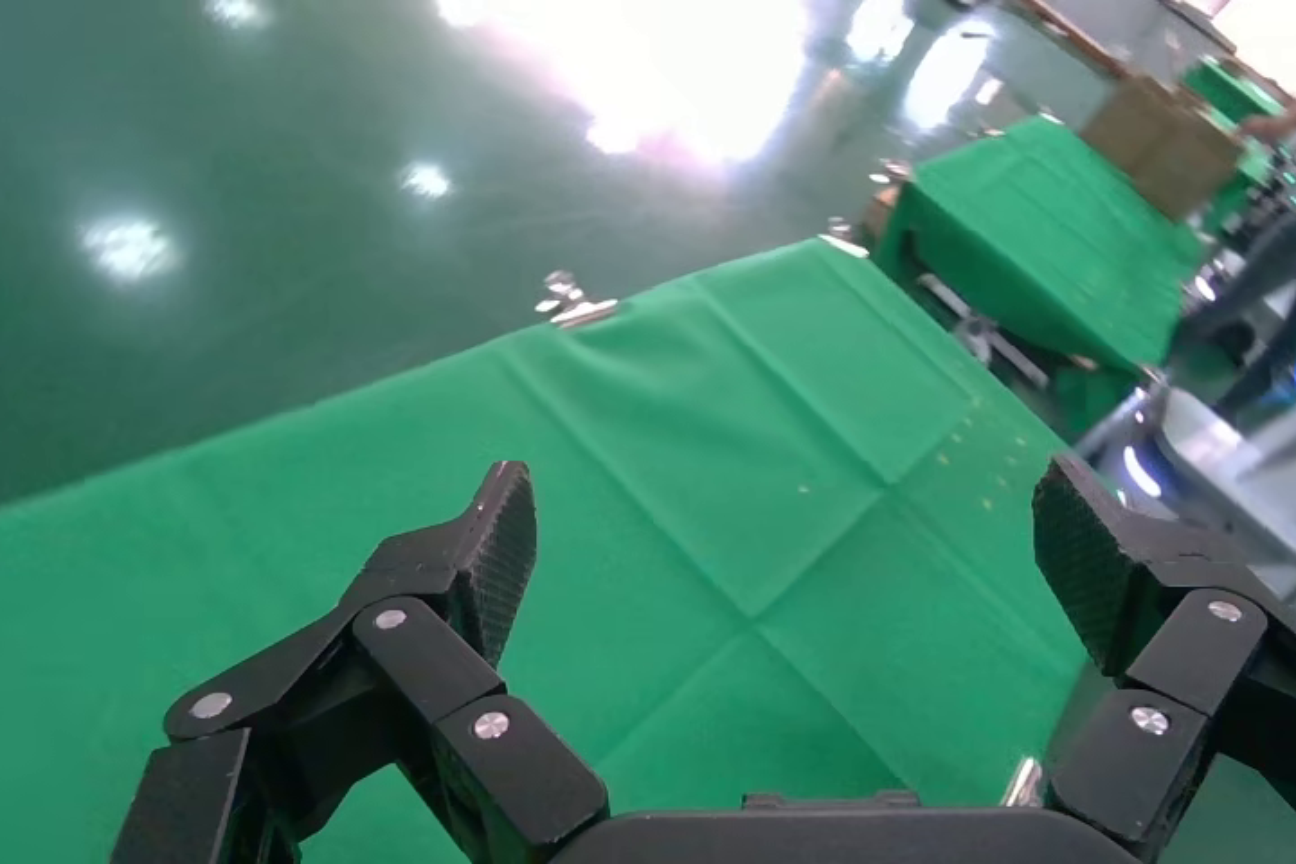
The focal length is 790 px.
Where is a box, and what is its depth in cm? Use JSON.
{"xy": [1154, 134], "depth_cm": 215.5}
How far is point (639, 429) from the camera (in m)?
0.71
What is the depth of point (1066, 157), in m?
2.05
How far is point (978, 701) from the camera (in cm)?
71.6
